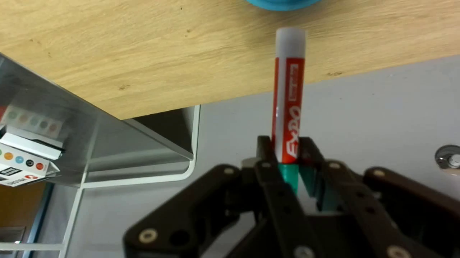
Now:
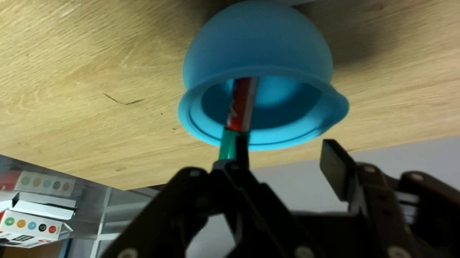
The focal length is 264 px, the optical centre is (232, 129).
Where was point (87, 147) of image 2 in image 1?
[99, 52]
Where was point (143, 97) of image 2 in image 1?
out of view
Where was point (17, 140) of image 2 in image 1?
[29, 35]
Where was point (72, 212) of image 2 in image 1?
[60, 152]
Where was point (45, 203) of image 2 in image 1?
[33, 139]
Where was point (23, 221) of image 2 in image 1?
[11, 154]
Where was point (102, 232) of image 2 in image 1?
[85, 181]
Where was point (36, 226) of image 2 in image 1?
[23, 160]
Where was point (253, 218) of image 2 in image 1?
on the gripper
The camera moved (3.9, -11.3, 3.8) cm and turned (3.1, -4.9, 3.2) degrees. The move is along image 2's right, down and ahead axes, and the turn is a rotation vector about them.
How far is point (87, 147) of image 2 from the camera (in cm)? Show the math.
Match in image 1: (99, 52)
Lens distortion: small
Without the rotation = (99, 52) rotated by (-3.1, 4.9, -3.2) degrees = (124, 76)
Disparity in y = 76 - 147 = -71 px
Pixels from centre = 76 - 129 = -53 px
Depth = (focal length * move down - pixels from centre * move ahead) / disparity = (264 * (-11.3) - (-53) * 3.8) / (-71) = (-2983.2 - (-201.4)) / (-71) = -2781.8 / (-71) = 39.2 cm
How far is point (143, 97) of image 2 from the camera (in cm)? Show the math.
Match in image 1: out of view, so can't triangulate
Depth by eye: about 27.6 cm
